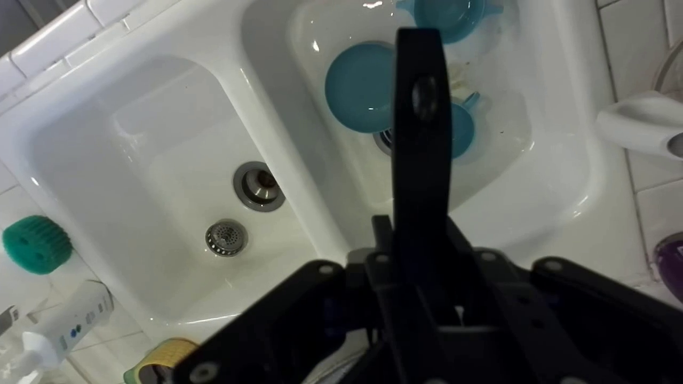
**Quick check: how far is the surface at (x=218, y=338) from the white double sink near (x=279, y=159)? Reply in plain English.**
They're about 0.495 m apart.

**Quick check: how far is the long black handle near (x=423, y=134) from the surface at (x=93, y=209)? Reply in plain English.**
They're about 0.755 m apart.

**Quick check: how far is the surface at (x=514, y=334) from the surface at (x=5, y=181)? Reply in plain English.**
They're about 0.840 m apart.

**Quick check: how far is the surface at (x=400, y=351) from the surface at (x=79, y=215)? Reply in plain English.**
They're about 0.770 m apart.

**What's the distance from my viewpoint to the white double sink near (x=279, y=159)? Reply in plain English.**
It's 0.575 m away.

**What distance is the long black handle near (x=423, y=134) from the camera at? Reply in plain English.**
0.132 m.

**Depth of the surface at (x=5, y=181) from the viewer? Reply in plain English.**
I'd say 0.661 m.

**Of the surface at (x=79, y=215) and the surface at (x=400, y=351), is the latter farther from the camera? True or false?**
False.

